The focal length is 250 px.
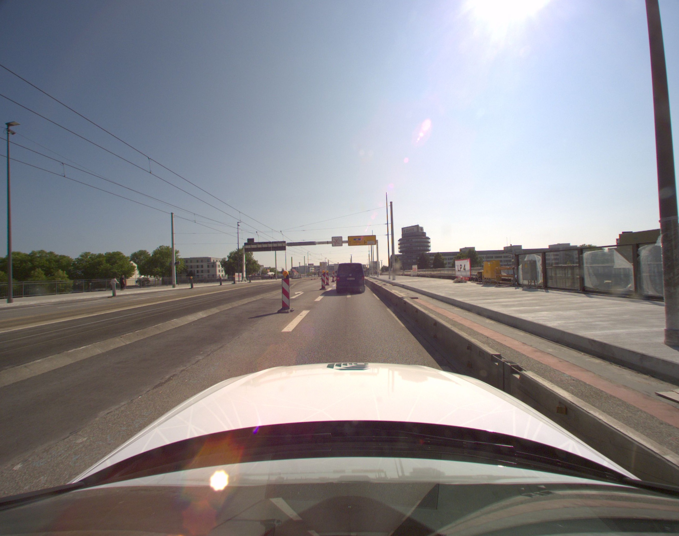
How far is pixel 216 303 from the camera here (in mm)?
10471

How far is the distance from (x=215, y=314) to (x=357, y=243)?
148ft

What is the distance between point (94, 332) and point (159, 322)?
1.24 m

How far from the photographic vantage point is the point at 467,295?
11.6 m

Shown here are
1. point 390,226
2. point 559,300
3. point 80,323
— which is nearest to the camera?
point 80,323

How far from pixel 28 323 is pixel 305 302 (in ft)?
28.8

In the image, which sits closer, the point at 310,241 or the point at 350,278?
the point at 350,278

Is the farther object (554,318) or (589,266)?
(589,266)

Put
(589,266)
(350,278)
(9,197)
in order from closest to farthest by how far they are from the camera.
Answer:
(589,266), (350,278), (9,197)

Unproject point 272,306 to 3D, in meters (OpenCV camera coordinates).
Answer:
(-3.02, 1.65, 10.76)

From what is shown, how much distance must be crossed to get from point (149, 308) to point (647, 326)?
14.4 metres

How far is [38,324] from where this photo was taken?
719 centimetres

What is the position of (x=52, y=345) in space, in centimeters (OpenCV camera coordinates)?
(-554, 149, 482)

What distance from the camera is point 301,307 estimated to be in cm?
1035

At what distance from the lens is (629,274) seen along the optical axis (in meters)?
8.84

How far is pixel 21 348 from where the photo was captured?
4650mm

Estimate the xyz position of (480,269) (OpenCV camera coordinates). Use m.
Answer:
(11.06, 0.28, 20.68)

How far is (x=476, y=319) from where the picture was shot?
7577 millimetres

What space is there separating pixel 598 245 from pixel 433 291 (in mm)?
6879

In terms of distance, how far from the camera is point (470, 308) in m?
9.38

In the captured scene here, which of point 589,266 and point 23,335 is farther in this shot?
point 589,266

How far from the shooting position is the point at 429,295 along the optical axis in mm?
14253

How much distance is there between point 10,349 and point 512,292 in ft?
50.4
